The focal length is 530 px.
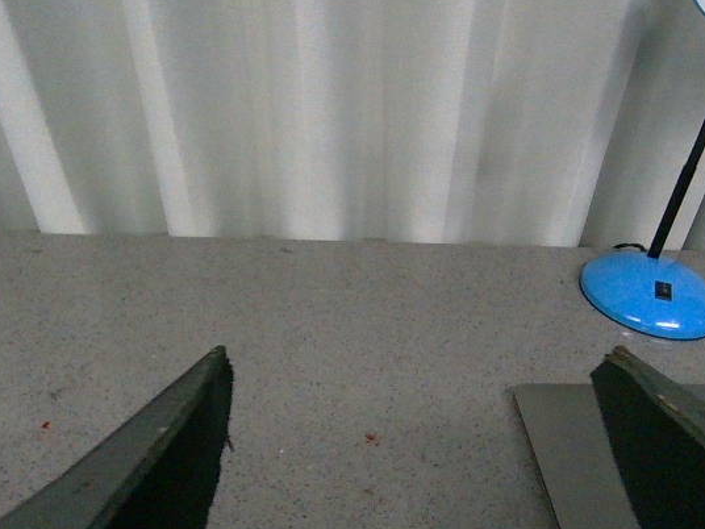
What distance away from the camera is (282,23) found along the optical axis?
1.603ft

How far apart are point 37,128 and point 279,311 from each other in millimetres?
316

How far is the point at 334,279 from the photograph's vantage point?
21.74 inches

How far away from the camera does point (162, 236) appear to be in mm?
620

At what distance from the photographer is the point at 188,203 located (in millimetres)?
593

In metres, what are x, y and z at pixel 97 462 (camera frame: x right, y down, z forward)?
(-0.033, 0.026, 0.069)

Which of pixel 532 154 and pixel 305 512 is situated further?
pixel 532 154

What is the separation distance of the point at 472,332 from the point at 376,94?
0.258m

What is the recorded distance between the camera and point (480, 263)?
23.04 inches

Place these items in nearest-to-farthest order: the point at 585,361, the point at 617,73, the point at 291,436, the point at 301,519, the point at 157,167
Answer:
1. the point at 301,519
2. the point at 291,436
3. the point at 585,361
4. the point at 617,73
5. the point at 157,167

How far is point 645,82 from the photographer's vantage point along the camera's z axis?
20.46 inches

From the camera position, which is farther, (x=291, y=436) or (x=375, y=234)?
(x=375, y=234)

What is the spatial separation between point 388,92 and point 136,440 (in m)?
0.507

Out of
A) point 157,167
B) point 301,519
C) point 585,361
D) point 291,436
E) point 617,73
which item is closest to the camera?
point 301,519

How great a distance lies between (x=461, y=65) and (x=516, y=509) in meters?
0.392

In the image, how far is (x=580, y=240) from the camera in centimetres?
62.9

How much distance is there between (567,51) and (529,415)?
1.149ft

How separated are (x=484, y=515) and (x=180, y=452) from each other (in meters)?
0.312

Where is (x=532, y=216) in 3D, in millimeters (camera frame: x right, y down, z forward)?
(211, -57, 611)

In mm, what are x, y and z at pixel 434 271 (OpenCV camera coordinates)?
(89, 8, 569)

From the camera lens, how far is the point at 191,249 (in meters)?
0.598

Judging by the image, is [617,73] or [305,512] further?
[617,73]

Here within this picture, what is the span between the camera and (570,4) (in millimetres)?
481
